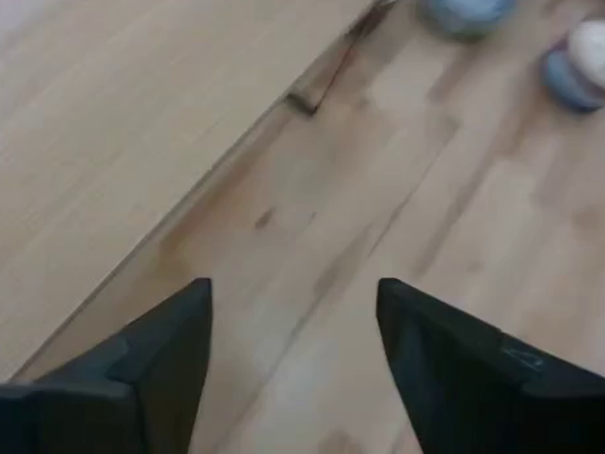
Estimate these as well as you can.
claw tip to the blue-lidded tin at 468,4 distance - 0.427 m
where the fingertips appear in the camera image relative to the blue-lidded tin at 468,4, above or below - below
